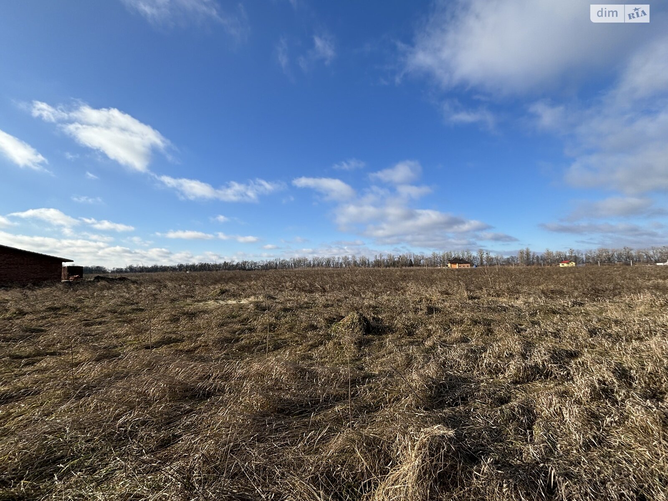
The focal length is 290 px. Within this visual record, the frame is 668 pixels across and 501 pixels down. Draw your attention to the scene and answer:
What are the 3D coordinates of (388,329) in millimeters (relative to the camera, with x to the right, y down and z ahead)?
(1699, 2486, 9062)

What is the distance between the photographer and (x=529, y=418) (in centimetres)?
377

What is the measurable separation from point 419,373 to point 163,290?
803 inches

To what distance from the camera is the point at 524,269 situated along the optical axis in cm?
4272

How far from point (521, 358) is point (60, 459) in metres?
7.07

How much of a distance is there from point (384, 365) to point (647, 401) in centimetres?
373

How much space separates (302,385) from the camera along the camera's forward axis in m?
4.76

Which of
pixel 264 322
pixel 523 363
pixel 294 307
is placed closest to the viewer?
pixel 523 363

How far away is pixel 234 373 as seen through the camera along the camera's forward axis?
17.2ft

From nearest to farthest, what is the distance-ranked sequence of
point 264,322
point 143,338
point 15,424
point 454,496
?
point 454,496 < point 15,424 < point 143,338 < point 264,322

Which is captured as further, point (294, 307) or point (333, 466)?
point (294, 307)

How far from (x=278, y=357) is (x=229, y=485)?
10.9 ft

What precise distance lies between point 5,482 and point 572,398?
663 centimetres

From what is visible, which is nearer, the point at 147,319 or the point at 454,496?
the point at 454,496

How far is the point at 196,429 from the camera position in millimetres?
3496

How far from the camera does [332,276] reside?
3488 cm

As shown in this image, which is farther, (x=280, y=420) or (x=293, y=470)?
(x=280, y=420)

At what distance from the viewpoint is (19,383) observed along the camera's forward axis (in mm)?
4828

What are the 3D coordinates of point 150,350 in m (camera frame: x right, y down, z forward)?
(-4.31, 2.36, 6.78)

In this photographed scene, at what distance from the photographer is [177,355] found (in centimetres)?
642

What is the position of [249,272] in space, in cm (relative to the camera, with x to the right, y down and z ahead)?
(-1902, 484, 6488)

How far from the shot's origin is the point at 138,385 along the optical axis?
447cm

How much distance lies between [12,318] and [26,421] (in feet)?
35.6
